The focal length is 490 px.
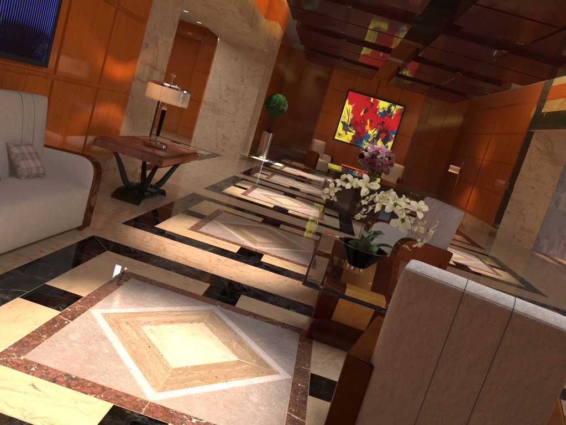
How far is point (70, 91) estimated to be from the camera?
14.5 ft

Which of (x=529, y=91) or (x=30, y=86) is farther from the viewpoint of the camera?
(x=529, y=91)

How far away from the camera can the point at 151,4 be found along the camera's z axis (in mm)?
5506

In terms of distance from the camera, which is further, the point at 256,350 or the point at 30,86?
the point at 30,86

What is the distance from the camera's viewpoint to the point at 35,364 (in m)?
2.07

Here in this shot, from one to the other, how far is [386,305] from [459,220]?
219cm

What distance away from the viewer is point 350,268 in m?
3.18

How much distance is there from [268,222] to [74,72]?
2854 mm

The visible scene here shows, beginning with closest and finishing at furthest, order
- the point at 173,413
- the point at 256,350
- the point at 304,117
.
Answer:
1. the point at 173,413
2. the point at 256,350
3. the point at 304,117

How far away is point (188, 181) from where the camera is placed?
7.28m

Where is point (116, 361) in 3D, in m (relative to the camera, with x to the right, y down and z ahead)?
(-0.77, 0.78, 2.27)

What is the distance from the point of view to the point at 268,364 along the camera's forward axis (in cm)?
266

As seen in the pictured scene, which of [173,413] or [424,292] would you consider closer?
[424,292]

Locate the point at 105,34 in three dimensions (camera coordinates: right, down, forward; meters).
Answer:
(-1.71, -1.53, 4.73)

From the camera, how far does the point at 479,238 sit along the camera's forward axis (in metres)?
11.1

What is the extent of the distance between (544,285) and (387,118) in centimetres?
969

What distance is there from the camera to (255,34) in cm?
986

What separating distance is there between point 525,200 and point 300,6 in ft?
23.8

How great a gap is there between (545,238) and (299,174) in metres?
6.37

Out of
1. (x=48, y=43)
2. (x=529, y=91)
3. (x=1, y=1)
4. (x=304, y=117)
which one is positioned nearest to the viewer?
(x=1, y=1)

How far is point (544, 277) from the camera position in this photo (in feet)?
27.7

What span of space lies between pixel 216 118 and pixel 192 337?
10074 millimetres

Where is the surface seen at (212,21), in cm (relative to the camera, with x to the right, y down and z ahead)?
(-142, -344, 987)
